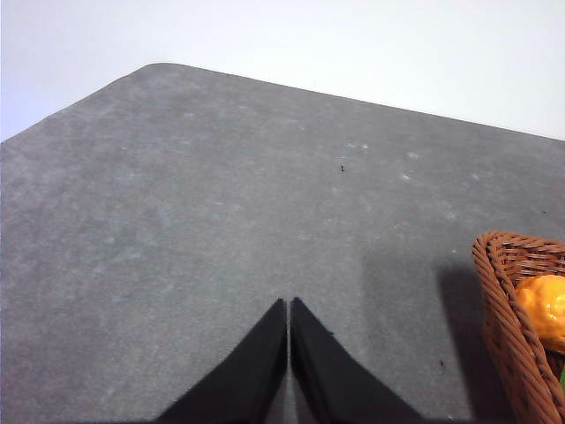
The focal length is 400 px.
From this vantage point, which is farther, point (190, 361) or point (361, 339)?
point (361, 339)

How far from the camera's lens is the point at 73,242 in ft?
1.00

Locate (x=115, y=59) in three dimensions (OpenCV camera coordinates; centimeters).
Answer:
(-32.9, -28.0, 74.3)

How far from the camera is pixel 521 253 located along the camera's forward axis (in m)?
0.29

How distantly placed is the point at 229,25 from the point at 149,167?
1.275 ft

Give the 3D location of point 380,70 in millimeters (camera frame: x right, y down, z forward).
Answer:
(152, -246, 700)

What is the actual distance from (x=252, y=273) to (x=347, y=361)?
22.7 cm

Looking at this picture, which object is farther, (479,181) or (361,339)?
(479,181)

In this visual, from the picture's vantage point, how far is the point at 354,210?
0.41 meters

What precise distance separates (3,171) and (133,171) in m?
0.11

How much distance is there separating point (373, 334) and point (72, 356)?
0.19m

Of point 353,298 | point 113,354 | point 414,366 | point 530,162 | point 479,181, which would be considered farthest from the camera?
point 530,162

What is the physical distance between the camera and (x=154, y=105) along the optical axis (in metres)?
0.55

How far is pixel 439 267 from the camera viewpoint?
1.165ft

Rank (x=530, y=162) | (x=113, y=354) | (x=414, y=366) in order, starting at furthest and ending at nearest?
(x=530, y=162)
(x=414, y=366)
(x=113, y=354)

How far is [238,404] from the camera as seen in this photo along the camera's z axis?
0.237 feet

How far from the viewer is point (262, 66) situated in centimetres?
71.9

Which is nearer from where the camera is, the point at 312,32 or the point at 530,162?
the point at 530,162

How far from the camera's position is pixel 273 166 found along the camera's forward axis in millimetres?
464

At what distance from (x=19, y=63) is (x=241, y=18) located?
1.464ft

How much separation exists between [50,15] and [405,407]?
87.4 centimetres

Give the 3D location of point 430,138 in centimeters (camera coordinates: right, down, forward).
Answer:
(21.2, -11.3, 62.3)

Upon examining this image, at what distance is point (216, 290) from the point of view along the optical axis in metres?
0.29
